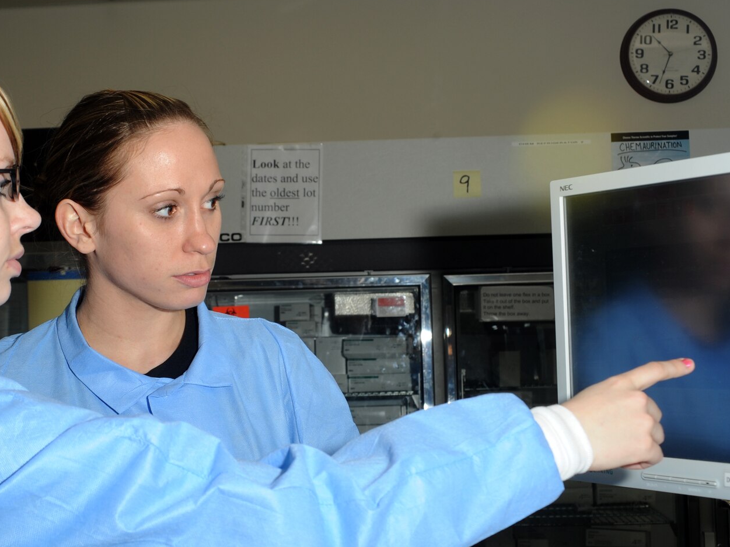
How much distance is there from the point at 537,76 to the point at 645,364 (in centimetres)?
265

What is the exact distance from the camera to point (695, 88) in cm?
355

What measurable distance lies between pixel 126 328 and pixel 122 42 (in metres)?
2.48

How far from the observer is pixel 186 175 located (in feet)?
4.63

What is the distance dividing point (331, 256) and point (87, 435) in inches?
99.6

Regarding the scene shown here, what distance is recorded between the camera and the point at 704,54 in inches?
140

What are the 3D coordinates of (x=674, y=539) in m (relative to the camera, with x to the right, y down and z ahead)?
(1.22, 1.06, 3.29)

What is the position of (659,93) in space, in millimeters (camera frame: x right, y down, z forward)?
(1230, -756, 3531)

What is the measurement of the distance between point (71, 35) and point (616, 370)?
3155 millimetres

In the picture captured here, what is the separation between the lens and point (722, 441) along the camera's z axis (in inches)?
42.3

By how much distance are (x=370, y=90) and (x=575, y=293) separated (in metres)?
2.43

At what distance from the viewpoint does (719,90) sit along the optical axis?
3570 millimetres

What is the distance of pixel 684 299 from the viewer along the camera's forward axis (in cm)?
113

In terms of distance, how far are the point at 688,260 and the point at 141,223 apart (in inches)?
34.2

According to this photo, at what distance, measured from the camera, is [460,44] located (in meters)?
3.55

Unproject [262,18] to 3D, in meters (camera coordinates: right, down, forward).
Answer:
(-0.46, -1.14, 3.57)

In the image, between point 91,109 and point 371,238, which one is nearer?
point 91,109

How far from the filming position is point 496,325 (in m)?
3.39

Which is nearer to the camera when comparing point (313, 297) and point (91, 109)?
point (91, 109)

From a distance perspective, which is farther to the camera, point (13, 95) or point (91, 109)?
point (13, 95)

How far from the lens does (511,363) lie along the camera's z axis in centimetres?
338
